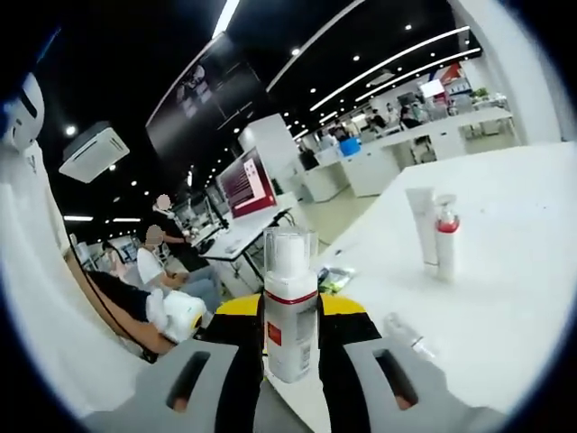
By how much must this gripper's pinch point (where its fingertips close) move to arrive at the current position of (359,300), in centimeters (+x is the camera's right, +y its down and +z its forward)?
(13.4, 13.0, 22.6)

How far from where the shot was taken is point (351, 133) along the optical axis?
4838 millimetres

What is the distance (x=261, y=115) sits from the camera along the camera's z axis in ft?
14.874

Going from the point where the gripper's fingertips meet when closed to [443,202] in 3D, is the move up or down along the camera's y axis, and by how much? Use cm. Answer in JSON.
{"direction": "up", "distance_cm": 7.1}

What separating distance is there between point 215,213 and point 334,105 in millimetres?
5016

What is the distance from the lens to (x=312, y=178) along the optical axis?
3909 millimetres

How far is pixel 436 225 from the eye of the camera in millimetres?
243

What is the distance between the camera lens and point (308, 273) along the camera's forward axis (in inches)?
4.21

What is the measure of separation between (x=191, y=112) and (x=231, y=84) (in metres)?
0.202

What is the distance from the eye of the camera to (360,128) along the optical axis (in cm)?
480.5

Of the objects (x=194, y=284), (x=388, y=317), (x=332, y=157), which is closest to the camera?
(x=388, y=317)

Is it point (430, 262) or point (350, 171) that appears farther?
point (350, 171)

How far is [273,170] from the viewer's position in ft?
15.082

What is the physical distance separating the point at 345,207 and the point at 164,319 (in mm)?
3157

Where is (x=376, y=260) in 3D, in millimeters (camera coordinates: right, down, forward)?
(220, 122, 445)

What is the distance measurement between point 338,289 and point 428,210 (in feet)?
0.903

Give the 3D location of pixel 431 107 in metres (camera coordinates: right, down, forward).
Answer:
(3.326, -2.483, 3.063)

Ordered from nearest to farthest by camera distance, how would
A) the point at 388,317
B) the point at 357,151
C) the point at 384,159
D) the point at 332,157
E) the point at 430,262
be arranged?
the point at 388,317, the point at 430,262, the point at 384,159, the point at 357,151, the point at 332,157

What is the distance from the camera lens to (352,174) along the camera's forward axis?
117.95 inches

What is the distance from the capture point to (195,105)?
562 millimetres

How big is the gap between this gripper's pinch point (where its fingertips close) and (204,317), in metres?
0.186

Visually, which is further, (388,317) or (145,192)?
(145,192)

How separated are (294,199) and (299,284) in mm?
2158

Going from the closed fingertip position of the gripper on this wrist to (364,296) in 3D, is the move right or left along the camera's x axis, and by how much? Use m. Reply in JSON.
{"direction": "right", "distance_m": 0.147}

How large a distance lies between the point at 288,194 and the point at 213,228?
3.600 ft

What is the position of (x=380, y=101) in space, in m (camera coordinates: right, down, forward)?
(2.641, -3.291, 4.486)

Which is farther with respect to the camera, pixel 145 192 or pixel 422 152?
pixel 145 192
